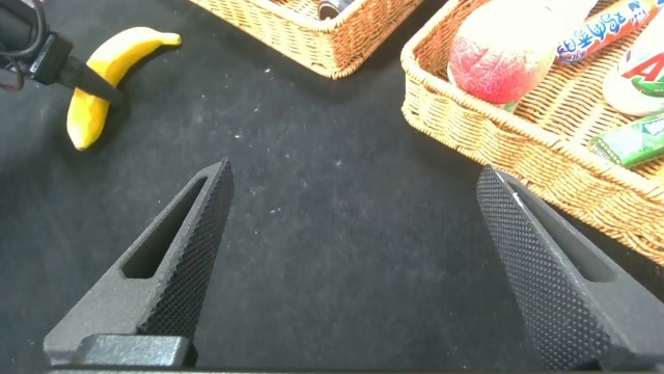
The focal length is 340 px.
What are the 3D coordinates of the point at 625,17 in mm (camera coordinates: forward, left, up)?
(282, -249, 147)

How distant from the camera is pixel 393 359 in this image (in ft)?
0.774

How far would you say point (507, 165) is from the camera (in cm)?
26.4

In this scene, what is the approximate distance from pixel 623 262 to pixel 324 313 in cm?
21.4

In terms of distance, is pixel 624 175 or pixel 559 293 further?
pixel 624 175

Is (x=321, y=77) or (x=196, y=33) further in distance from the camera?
(x=196, y=33)

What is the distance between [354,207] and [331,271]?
5.8cm

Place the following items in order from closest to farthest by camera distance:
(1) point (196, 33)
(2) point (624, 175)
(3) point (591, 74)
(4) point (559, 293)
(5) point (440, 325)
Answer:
(4) point (559, 293)
(2) point (624, 175)
(5) point (440, 325)
(3) point (591, 74)
(1) point (196, 33)

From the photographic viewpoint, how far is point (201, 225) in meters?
0.097

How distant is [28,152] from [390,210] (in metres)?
0.443

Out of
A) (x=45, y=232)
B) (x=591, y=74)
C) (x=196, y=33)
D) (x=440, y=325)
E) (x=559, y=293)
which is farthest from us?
(x=196, y=33)

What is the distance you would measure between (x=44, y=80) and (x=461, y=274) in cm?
42.1

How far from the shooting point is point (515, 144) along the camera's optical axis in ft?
0.788

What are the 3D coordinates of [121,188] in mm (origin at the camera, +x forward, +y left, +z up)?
(356, 221, 2)

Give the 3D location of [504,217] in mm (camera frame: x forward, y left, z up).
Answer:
(107, -56, -9)

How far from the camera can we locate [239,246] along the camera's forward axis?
300 millimetres

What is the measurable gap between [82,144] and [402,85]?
36.0 cm

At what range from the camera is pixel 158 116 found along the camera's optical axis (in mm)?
393

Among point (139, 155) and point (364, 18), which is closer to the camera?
point (364, 18)

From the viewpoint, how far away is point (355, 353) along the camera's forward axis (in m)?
0.243

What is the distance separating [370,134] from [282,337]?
0.633ft

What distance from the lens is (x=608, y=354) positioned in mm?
65

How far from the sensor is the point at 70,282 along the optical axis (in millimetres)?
317
